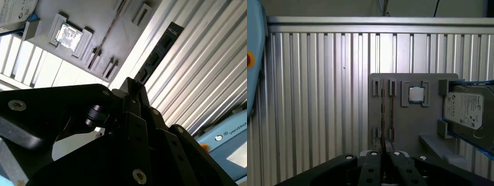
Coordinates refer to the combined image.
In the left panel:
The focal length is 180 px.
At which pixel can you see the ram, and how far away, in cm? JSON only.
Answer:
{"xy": [157, 55], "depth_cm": 13.9}

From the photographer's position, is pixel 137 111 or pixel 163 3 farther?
pixel 163 3

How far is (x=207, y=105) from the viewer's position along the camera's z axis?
1.295ft

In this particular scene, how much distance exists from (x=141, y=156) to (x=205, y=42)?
1.053 feet

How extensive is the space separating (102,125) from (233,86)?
1.194ft

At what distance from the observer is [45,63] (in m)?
0.351

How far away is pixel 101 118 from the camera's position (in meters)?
0.106

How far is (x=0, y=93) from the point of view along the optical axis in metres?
0.075

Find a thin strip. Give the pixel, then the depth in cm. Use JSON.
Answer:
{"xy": [108, 32], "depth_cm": 31.6}

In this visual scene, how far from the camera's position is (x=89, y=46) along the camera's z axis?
32.5 cm

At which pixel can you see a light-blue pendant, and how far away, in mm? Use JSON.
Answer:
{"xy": [236, 142], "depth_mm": 398}

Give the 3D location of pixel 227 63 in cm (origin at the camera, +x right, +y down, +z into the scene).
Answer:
(20.6, -5.9, 35.0)

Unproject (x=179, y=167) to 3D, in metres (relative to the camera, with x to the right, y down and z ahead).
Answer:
(0.023, 0.031, 0.072)

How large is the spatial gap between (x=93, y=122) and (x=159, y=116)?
1.77 inches

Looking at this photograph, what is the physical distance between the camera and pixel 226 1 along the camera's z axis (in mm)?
299

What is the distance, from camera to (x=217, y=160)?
0.429 m

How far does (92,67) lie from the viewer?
322 mm

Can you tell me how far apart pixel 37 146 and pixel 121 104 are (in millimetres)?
57

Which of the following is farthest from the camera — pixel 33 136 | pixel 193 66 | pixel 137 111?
pixel 193 66

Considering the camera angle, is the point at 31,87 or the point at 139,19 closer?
the point at 139,19
